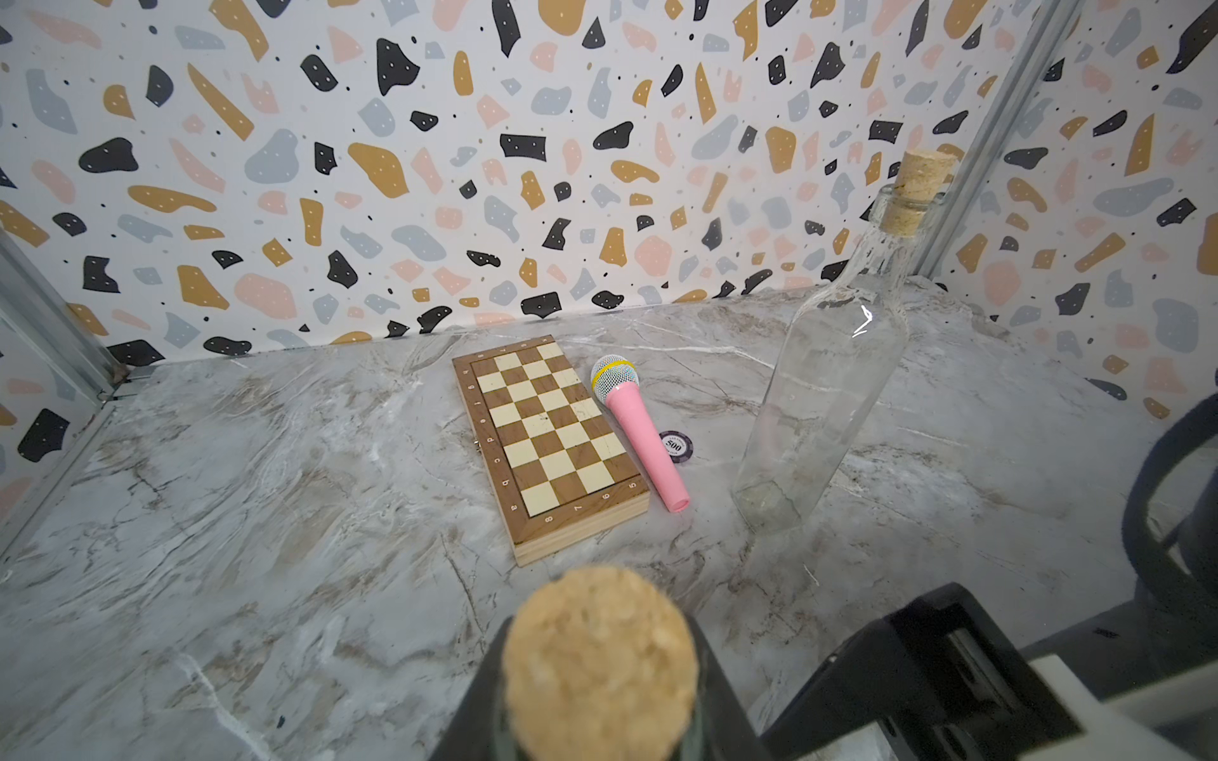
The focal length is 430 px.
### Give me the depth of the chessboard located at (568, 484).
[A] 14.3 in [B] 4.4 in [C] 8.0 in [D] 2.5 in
[A]

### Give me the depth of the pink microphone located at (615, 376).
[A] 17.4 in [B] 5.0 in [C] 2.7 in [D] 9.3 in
[A]

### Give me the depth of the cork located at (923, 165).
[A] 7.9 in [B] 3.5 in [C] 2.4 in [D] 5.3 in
[A]

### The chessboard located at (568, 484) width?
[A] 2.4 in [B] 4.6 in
[B]

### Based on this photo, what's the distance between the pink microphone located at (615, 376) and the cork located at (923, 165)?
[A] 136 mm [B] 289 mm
[B]

